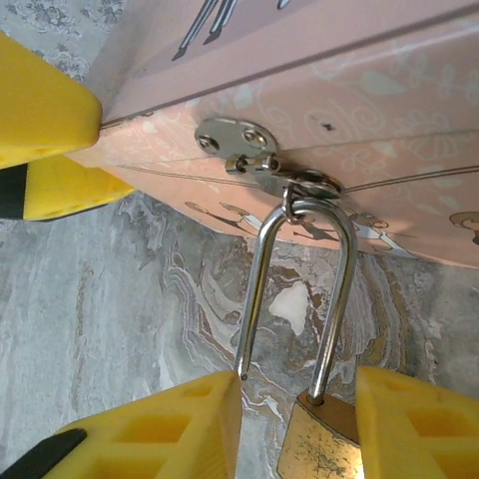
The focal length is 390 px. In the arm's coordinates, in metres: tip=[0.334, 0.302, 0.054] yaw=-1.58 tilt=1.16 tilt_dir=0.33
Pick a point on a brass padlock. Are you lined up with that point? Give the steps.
Brass padlock: pixel (318, 439)
Going straight down, the gripper lands at: (339, 399)
Offset right in the image ≈ -0.006 m
Offset up in the image ≈ -0.010 m
Image right, in the arm's axes = (cos(yaw), sin(yaw)) = (cos(-1.58), sin(-1.58)) = (-0.009, -1.000)
Image up, in the arm's axes = (-sin(yaw), cos(yaw)) = (1.000, -0.009)
Move = offset right · image right + offset up · image up = -0.006 · (-0.009, -1.000) + (-0.010) · (1.000, -0.009) = (-0.010, 0.006) m
New position = tip + move = (0.334, 0.302) + (-0.010, 0.006) = (0.324, 0.308) m
Length of the move = √((-0.010)² + 0.006²) = 0.012 m
Lined up (within 0.02 m)? 0.012 < 0.02, so yes
